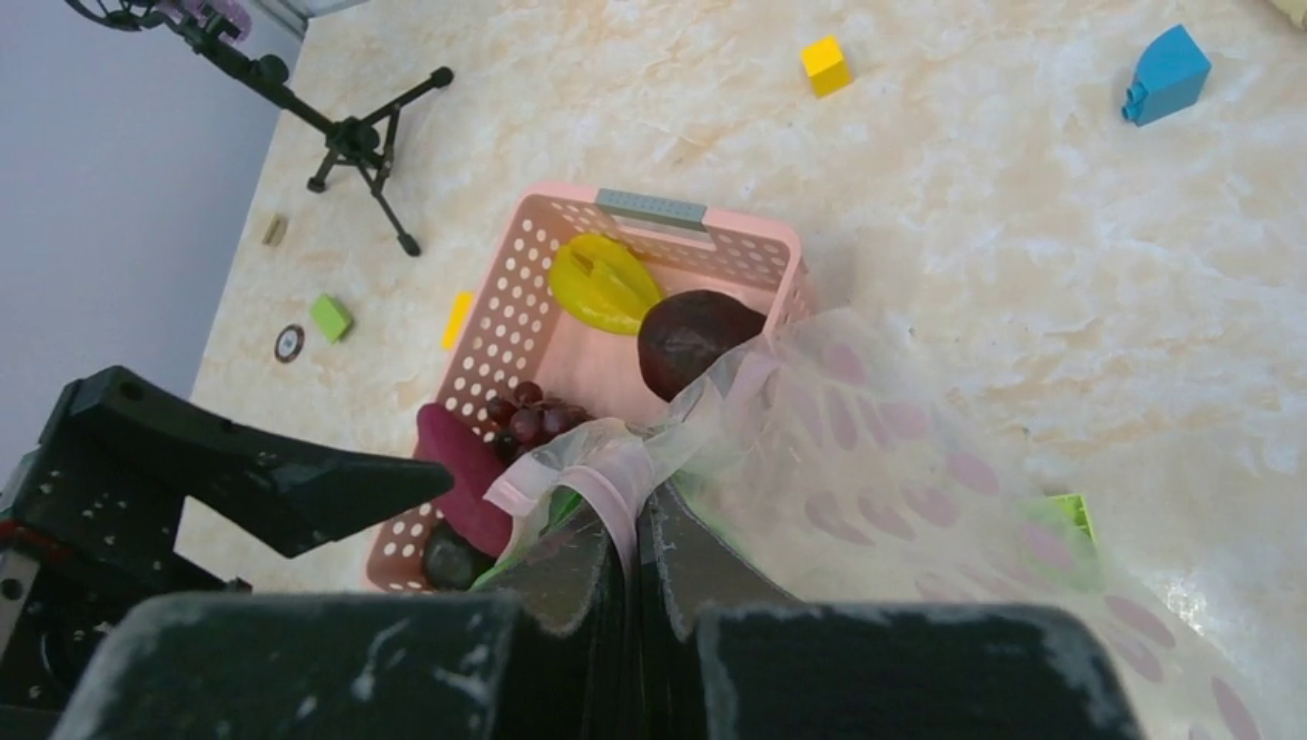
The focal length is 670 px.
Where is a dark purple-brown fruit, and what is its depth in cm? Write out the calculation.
Location: (700, 322)
Edges: (641, 369), (734, 299)
Apparent size = sqrt((734 - 641)**2 + (369 - 299)**2) = 116 px
Real size ~ 6.9 cm
Depth = focal length * real size / apparent size = 670 * 6.9 / 116 = 39.9 cm
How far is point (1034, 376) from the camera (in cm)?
36.4
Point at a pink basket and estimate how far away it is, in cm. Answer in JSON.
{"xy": [705, 247], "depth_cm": 41.8}
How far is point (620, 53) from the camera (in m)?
0.57
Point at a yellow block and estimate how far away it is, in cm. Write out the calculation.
Location: (823, 57)
Edges: (815, 43), (836, 89)
Apparent size = sqrt((836 - 815)**2 + (89 - 43)**2) = 51 px
Real size ~ 3.4 cm
Depth = focal length * real size / apparent size = 670 * 3.4 / 51 = 44.7 cm
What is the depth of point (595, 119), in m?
0.56
